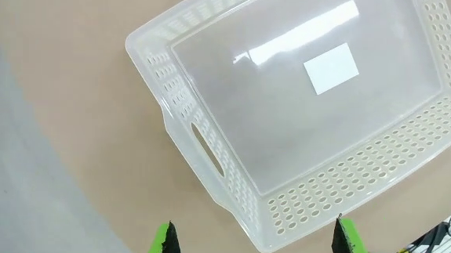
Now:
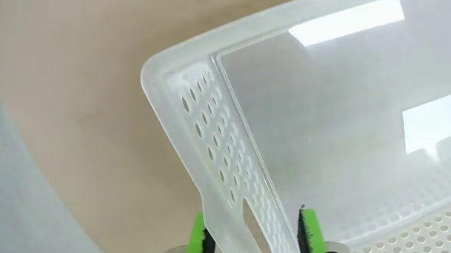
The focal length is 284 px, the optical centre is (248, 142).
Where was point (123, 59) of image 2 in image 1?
[114, 59]
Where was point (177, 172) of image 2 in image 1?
[155, 132]
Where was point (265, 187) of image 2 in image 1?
[217, 133]
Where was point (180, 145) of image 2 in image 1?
[147, 78]
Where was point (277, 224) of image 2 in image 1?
[230, 160]
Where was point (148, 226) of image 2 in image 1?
[139, 184]
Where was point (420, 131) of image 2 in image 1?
[324, 76]
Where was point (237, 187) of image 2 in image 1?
[187, 114]
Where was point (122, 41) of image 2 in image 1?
[113, 47]
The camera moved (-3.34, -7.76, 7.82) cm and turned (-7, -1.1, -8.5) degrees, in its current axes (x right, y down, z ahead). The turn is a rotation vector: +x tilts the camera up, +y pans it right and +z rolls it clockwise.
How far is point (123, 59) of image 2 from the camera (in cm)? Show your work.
Match in image 1: (114, 59)
Lens distortion: too large to triangulate
Depth by eye: about 15.9 cm
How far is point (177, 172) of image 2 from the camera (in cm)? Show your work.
Match in image 1: (155, 132)
Lens distortion: small
Without the rotation = (155, 132) rotated by (7, 1.1, 8.5) degrees = (165, 84)
Disparity in y = 84 - 172 = -88 px
Pixels from centre = 84 - 142 = -58 px
Depth = (focal length * move down - pixels from centre * move ahead) / disparity = (284 * (-7.76) - (-58) * 7.82) / (-88) = (-2203.84 - (-453.56)) / (-88) = -1750.28 / (-88) = 19.9 cm
